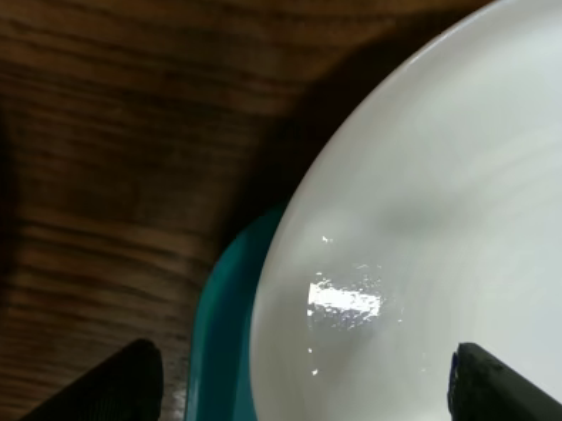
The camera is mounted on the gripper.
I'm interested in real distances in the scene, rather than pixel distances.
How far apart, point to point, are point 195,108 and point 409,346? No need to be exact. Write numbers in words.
ninety-six millimetres

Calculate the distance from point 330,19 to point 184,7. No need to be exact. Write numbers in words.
forty-two millimetres

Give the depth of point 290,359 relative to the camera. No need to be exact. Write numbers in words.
one hundred twenty-six millimetres

